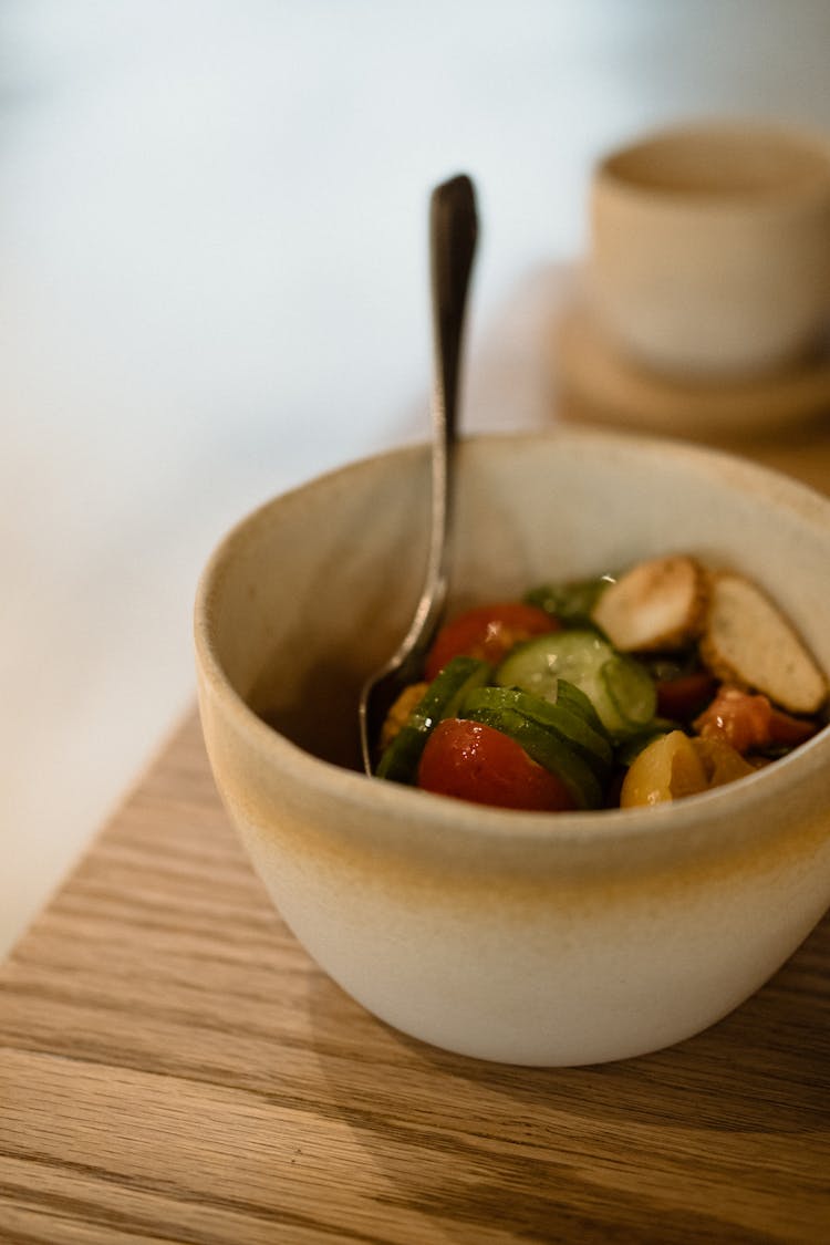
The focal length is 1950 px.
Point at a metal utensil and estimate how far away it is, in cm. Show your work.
Position in the image: (443, 444)
Endpoints: (369, 773), (463, 175)
Apparent span = √((463 − 369)² + (773 − 175)²) = 605 px
Physical span ≈ 14.6 cm
Depth = focal length × physical span ÷ apparent span = 1950 × 14.6 ÷ 605 = 47.1 cm
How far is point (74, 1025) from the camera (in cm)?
40.4
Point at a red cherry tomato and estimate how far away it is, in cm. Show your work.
Position in the image: (488, 769)
Endpoints: (424, 747), (573, 803)
Apparent span = √((573 − 424)² + (803 − 747)²) = 159 px
Physical span ≈ 3.2 cm
Depth = focal length × physical span ÷ apparent span = 1950 × 3.2 ÷ 159 = 39.2 cm
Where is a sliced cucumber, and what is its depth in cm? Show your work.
Position in the image: (587, 674)
Endpoints: (511, 650), (656, 704)
Apparent span = √((656 − 511)² + (704 − 650)²) = 155 px
Physical span ≈ 3.4 cm
Depth = focal length × physical span ÷ apparent span = 1950 × 3.4 ÷ 155 = 42.8 cm
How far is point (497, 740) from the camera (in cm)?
39.7
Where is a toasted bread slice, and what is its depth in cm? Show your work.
Position in the image: (653, 605)
Endpoints: (602, 630), (706, 578)
Apparent span = √((706 − 602)² + (630 − 578)²) = 116 px
Physical span ≈ 2.7 cm
Depth = focal length × physical span ÷ apparent span = 1950 × 2.7 ÷ 116 = 45.4 cm
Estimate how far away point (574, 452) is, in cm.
46.0
